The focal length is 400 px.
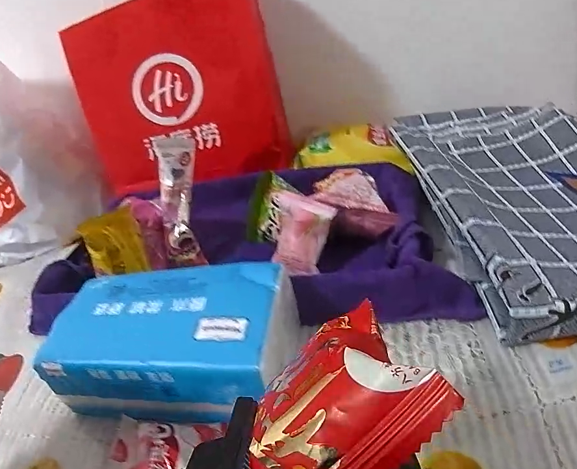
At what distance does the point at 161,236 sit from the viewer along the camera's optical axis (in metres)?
0.35

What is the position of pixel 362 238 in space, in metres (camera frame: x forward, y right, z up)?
(0.329, 0.061, -0.003)

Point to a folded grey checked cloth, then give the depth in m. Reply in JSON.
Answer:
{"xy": [556, 210], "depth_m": 0.309}

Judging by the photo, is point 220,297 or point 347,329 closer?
point 347,329

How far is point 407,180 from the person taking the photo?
0.38m

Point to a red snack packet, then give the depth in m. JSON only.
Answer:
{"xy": [342, 417], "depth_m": 0.077}

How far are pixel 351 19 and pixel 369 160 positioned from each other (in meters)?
0.20

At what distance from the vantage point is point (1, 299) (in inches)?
15.76

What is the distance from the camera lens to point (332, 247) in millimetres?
338

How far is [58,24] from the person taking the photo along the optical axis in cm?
45.8

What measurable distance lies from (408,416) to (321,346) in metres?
0.04

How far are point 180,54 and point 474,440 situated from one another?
42.7 cm

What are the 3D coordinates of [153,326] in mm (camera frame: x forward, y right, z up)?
(206, -74, -48)

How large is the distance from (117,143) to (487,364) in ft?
1.47

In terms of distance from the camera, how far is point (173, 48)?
1.264 feet

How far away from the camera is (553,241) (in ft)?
0.86

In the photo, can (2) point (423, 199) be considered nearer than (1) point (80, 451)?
No

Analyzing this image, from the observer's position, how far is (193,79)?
404mm

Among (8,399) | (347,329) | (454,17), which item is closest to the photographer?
(347,329)
